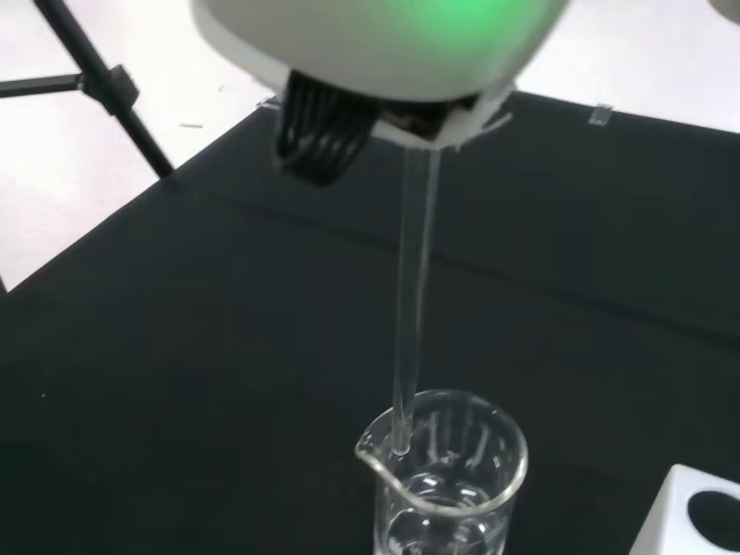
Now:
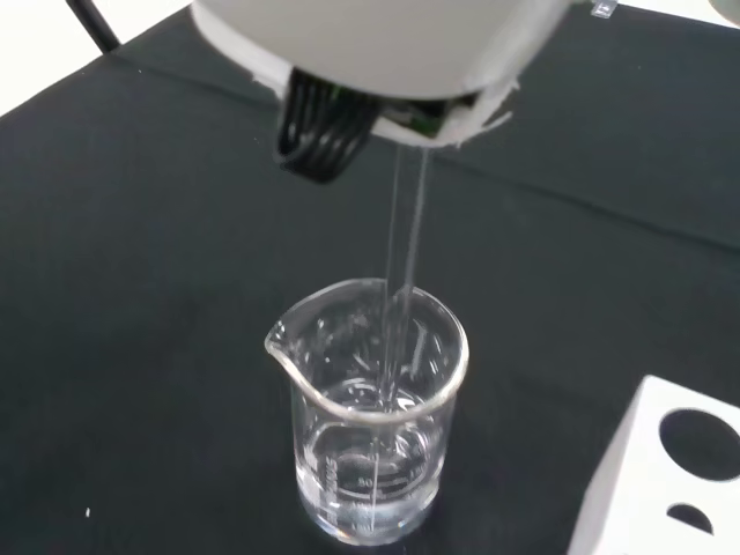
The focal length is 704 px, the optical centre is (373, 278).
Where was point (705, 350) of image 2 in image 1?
[717, 431]
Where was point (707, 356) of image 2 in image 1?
[718, 437]
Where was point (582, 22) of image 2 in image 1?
[579, 130]
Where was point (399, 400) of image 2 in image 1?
[463, 491]
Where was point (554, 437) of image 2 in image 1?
[594, 516]
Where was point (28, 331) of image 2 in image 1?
[128, 438]
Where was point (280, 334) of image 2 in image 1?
[368, 441]
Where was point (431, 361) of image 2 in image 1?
[494, 457]
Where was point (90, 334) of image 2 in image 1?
[183, 439]
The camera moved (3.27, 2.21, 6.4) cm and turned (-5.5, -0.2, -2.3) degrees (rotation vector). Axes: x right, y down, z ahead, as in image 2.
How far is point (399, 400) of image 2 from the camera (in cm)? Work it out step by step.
In image 1: (463, 491)
Lens distortion: small
Corrected for the turn = (463, 491) rotated by (5.5, 0.2, 2.3) degrees = (456, 423)
Disparity in x = 456 - 399 = 57 px
Pixels from centre = 456 - 373 = 83 px
Depth = (focal length · move right - pixels from centre · move ahead) / disparity = (704 · 3.27 - 83 · 6.4) / 57 = (2302.08 - 531.2) / 57 = 1770.88 / 57 = 31.1 cm
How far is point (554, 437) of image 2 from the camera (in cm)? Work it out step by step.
In image 1: (594, 516)
Lens distortion: small
Corrected for the turn = (594, 516) rotated by (5.5, 0.2, 2.3) degrees = (582, 451)
Disparity in x = 582 - 554 = 28 px
Pixels from centre = 582 - 373 = 209 px
Depth = (focal length · move right - pixels from centre · move ahead) / disparity = (704 · 3.27 - 209 · 6.4) / 28 = (2302.08 - 1337.6) / 28 = 964.48 / 28 = 34.4 cm
